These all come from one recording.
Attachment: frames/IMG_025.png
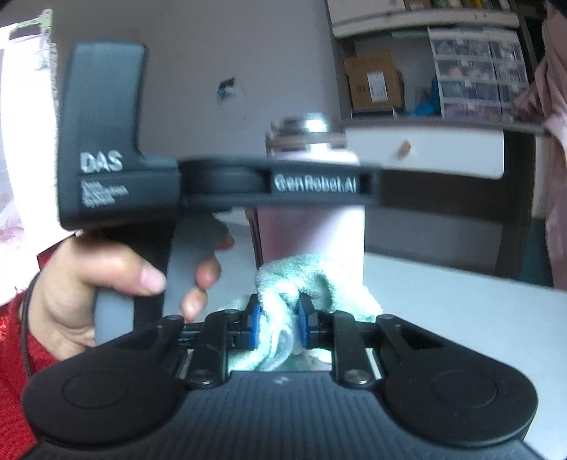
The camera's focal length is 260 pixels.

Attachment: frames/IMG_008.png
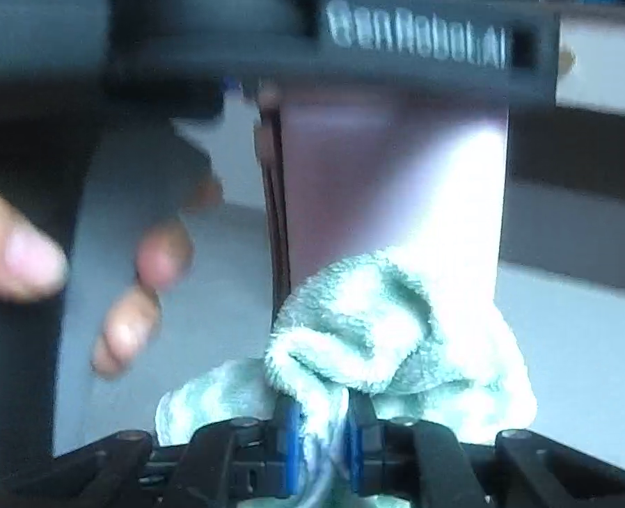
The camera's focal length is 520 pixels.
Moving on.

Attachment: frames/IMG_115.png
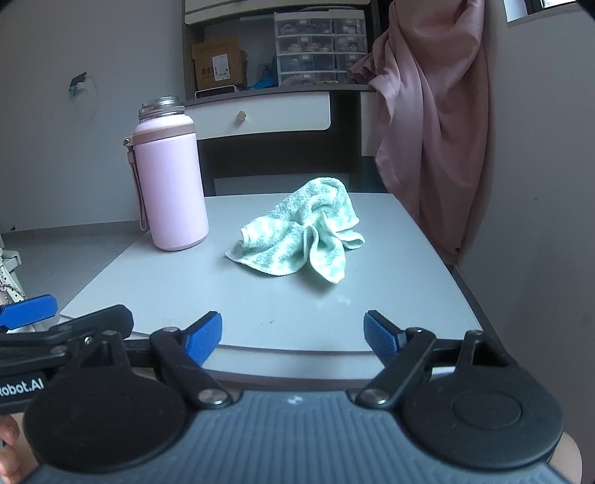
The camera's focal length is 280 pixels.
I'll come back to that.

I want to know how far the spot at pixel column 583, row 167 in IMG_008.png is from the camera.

48.8 in

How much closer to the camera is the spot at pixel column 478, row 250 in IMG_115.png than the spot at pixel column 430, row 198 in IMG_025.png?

15.2 in

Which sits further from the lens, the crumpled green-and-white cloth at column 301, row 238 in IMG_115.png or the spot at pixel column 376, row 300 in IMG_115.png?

the crumpled green-and-white cloth at column 301, row 238 in IMG_115.png

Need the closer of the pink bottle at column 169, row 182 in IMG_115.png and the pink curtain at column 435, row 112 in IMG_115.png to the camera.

the pink bottle

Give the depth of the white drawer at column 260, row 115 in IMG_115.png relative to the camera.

33.2 in

